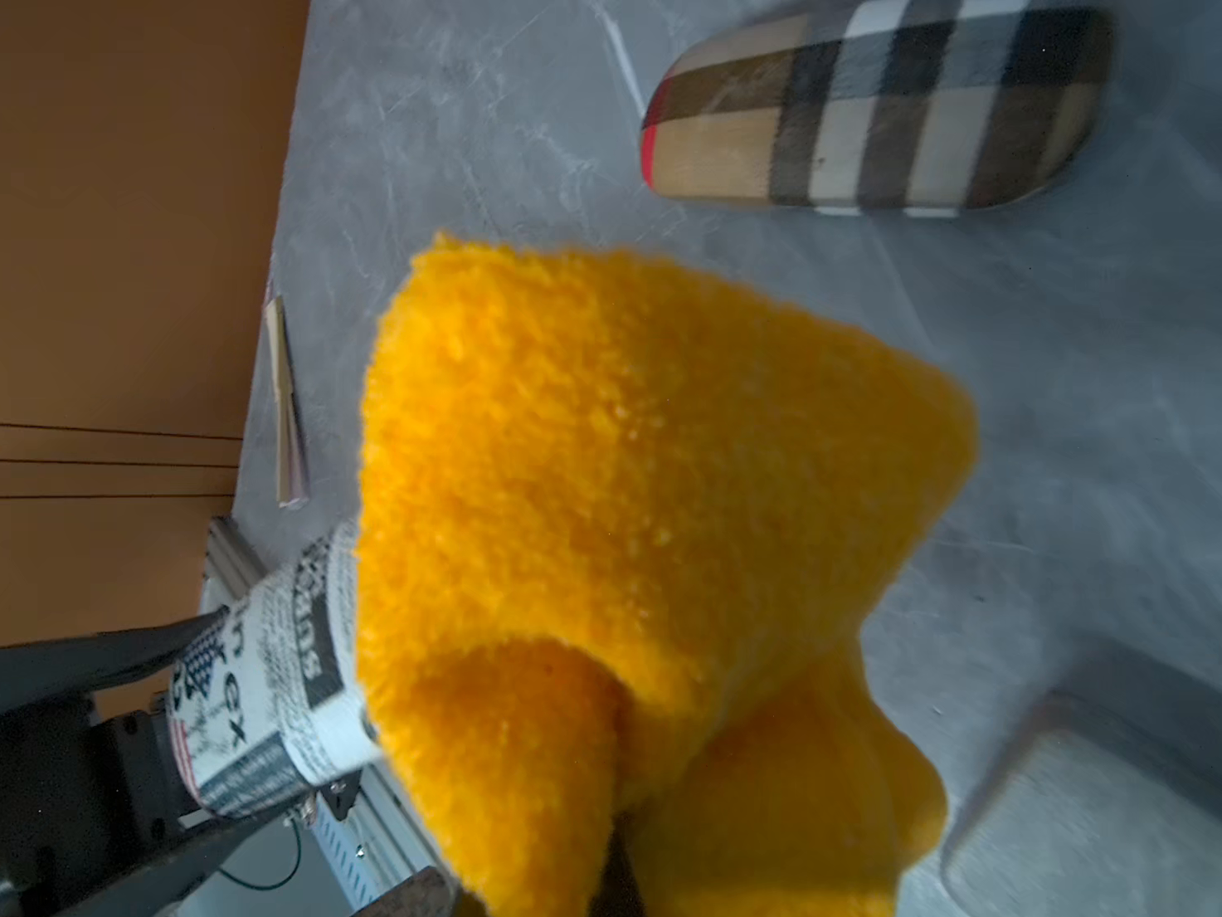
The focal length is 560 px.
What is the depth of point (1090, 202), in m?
0.180
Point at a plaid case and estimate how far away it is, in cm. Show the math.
Location: (919, 105)
Endpoints: (649, 106), (1097, 106)
Size in the image = 1097 - 649 = 448 px
True size: about 15.6 cm
Distance from the camera = focal length * true size / size in the image = 560 * 15.6 / 448 = 19.5 cm
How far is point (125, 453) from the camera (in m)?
0.625
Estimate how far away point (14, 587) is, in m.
0.605
